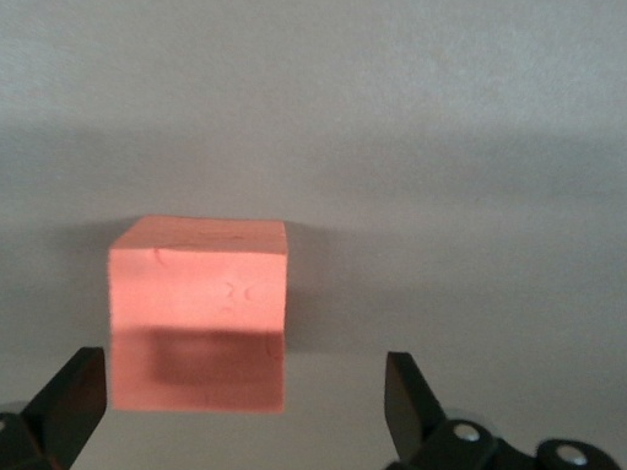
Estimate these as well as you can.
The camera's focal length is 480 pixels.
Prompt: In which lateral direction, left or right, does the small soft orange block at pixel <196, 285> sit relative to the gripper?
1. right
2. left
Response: 2. left

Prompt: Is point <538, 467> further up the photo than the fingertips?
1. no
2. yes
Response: 1. no

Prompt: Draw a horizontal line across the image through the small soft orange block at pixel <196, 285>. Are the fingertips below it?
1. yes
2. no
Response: 1. yes

